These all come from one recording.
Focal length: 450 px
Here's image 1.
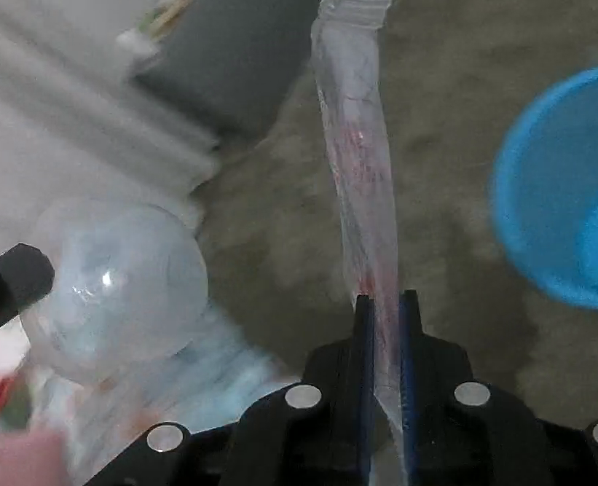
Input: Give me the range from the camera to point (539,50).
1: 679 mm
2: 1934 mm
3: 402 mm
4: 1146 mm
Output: 1
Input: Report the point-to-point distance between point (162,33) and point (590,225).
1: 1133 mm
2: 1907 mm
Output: 1
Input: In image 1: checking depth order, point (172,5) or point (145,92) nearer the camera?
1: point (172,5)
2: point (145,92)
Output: 1
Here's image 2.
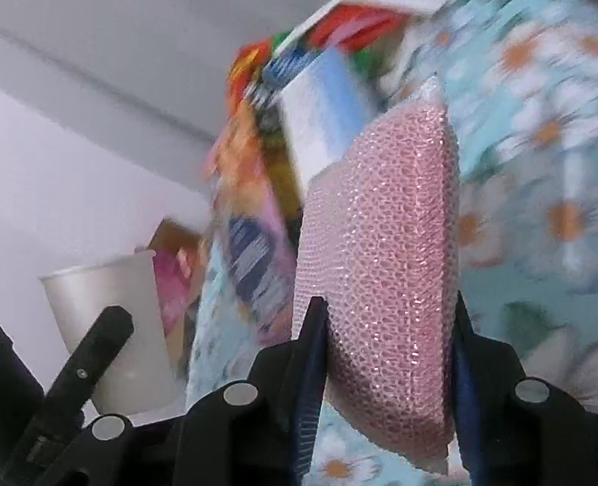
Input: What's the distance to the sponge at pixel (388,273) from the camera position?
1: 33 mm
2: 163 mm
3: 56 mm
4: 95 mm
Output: 4
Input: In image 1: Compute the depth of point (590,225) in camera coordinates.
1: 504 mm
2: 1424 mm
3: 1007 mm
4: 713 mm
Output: 1
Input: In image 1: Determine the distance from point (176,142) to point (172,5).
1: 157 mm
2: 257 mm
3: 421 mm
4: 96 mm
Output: 3
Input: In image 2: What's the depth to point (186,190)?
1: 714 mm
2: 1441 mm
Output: 2
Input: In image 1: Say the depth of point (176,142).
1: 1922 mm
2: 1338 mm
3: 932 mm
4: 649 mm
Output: 2
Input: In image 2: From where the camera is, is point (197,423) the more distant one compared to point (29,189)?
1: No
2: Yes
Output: 1
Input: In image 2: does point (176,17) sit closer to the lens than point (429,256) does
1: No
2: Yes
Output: 1
